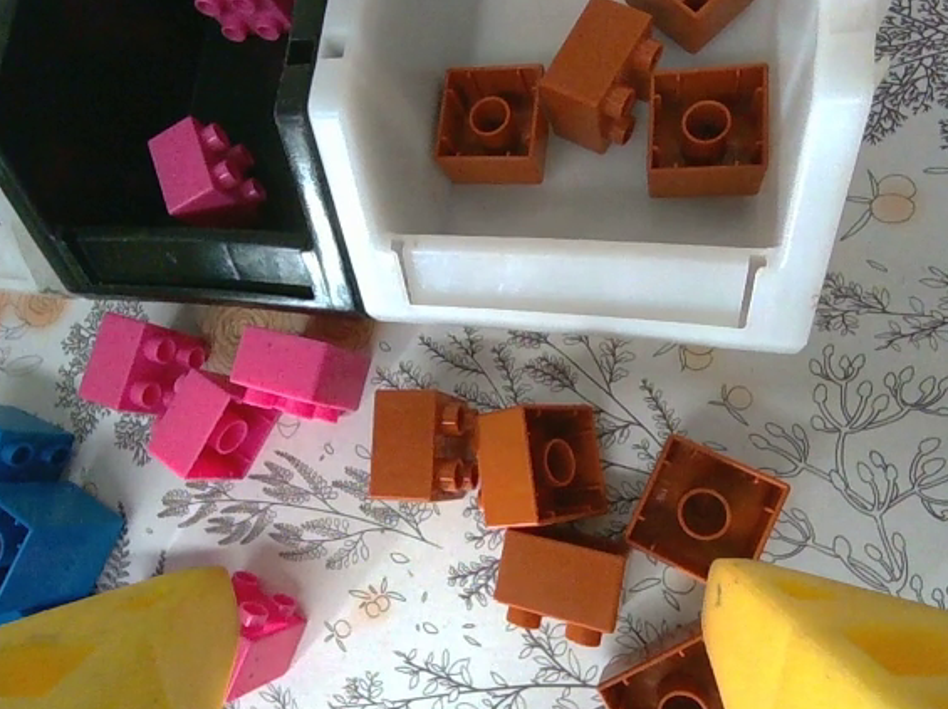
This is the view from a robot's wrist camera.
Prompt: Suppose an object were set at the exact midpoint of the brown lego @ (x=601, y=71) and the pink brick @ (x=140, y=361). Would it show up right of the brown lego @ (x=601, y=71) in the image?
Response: no

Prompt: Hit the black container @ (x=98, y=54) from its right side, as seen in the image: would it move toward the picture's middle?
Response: no

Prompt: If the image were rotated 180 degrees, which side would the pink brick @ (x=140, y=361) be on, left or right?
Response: right

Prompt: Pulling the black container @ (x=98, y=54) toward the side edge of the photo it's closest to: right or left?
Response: left

